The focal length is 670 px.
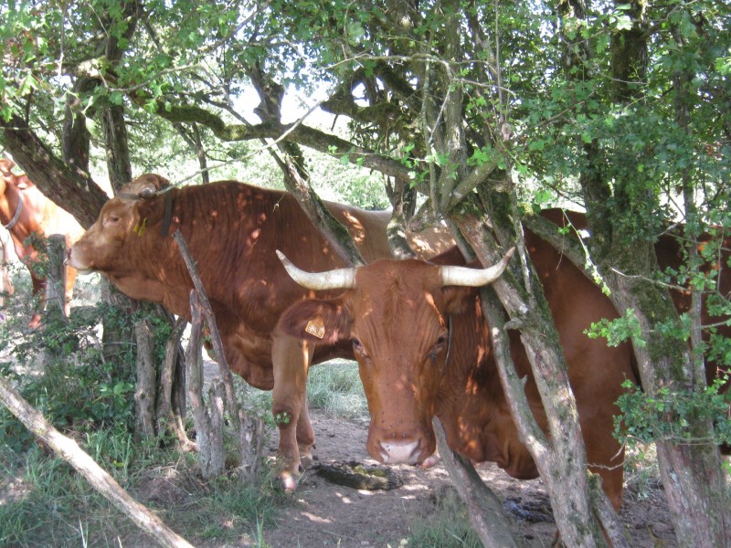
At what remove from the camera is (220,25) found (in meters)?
4.36

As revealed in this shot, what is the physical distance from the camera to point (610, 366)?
4465mm

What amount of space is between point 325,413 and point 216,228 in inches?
125

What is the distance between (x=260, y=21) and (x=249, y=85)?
3.00 m

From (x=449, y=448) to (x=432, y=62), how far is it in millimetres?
2636

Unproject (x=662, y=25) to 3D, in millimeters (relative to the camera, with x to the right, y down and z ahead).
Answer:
(1717, -1438, 3891)

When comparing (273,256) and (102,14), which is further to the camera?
(273,256)

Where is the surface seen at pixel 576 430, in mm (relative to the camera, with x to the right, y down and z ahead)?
(1204, 896, 3852)

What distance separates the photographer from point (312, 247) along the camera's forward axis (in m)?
6.63

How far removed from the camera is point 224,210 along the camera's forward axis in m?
6.57

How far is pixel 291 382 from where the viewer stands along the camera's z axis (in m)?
6.22

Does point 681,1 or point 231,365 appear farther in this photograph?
point 231,365

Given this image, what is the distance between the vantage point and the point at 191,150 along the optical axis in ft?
28.0

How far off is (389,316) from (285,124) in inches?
81.9

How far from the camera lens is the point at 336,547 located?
199 inches

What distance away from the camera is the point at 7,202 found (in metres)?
10.8

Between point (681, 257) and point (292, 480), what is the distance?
3640 millimetres

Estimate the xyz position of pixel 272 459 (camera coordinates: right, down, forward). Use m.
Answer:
(-0.89, 1.79, 6.50)

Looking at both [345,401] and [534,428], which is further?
[345,401]

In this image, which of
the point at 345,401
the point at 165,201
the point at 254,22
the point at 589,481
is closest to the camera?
the point at 589,481

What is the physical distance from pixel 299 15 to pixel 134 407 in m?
3.83

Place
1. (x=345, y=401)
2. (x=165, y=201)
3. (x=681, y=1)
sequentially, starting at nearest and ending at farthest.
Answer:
(x=681, y=1) < (x=165, y=201) < (x=345, y=401)

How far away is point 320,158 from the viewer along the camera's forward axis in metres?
15.3
